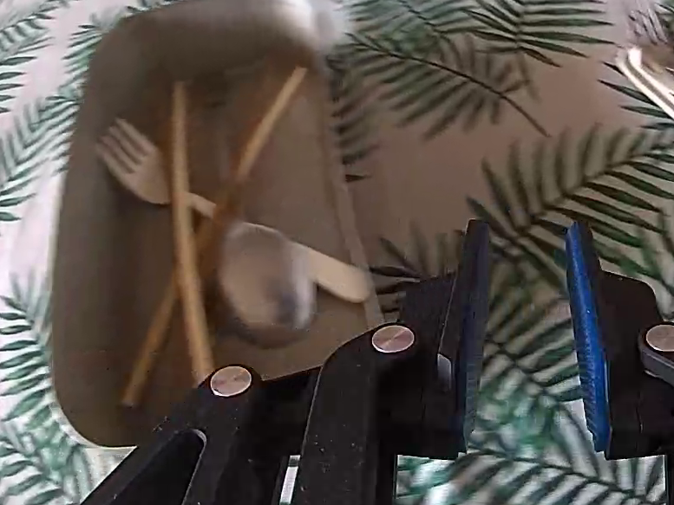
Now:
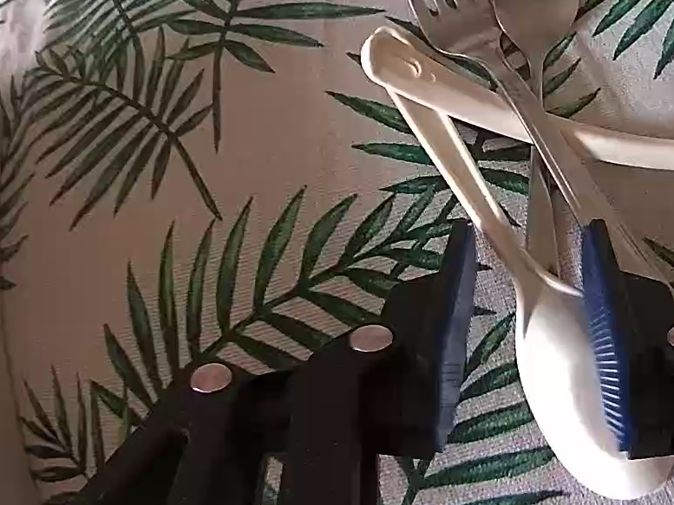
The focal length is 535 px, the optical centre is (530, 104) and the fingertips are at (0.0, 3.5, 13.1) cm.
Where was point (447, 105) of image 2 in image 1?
[670, 87]
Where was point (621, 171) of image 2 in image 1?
out of view
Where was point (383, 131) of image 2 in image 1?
[633, 100]
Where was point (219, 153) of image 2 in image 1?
[540, 104]
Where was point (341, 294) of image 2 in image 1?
[629, 173]
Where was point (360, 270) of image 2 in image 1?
[636, 162]
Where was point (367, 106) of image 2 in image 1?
[621, 88]
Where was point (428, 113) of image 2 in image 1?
[663, 92]
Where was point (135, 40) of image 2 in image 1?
[446, 38]
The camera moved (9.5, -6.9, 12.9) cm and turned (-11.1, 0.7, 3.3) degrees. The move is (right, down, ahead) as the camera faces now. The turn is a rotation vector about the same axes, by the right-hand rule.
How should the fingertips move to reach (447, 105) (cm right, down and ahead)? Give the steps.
Match in image 1: (670, 87)
Lens distortion: small
Without the rotation = (670, 87) rotated by (11.1, -0.7, -3.3) degrees = (662, -27)
Shift in x = 662 - 447 = 215 px
Pixels from centre = 662 - 530 = 132 px
Depth = (focal length · move right - pixels from centre · move ahead) / shift = (535 · 9.5 - 132 · 12.9) / 215 = (5082.5 - 1702.8) / 215 = 3379.7 / 215 = 15.7 cm
Right of the camera = (x - centre x) · depth / focal length = (447 - 530) · 15.7 / 535 = -2.4 cm
Down from the camera = (y - centre y) · depth / focal length = (105 - 104) · 15.7 / 535 = 0.0 cm
Offset = (right, down, depth) - fingertips = (-2.4, 0.0, 15.7) - (0.0, 3.5, 13.1) = (-2.4, -3.5, 2.6) cm
Would closing now pinch that exact spot? no
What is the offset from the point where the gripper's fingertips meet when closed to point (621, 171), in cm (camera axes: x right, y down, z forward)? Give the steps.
Match in image 1: out of view, so can't triangulate
Depth by eye ≈ 15.4 cm
Right of the camera = (x - centre x) · depth / focal length = (621 - 530) · 15.4 / 535 = 2.6 cm
Down from the camera = (y - centre y) · depth / focal length = (171 - 104) · 15.4 / 535 = 1.9 cm
Offset = (right, down, depth) - fingertips = (2.6, 1.9, 15.4) - (0.0, 3.5, 13.1) = (2.6, -1.6, 2.3) cm
Would closing now pinch that exact spot? no
